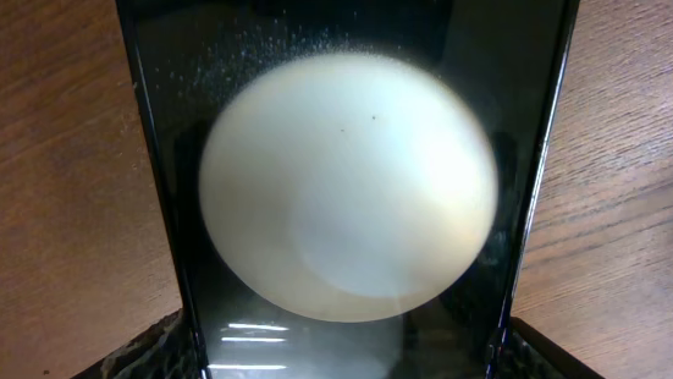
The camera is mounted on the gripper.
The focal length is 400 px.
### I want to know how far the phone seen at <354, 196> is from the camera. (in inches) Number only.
2.9

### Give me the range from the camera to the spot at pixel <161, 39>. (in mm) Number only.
66

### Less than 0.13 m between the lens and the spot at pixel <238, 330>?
Yep

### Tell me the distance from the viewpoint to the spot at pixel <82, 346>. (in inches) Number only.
9.3

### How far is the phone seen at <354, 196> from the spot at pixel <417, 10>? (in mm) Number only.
33

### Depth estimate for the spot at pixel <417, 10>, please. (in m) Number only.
0.063

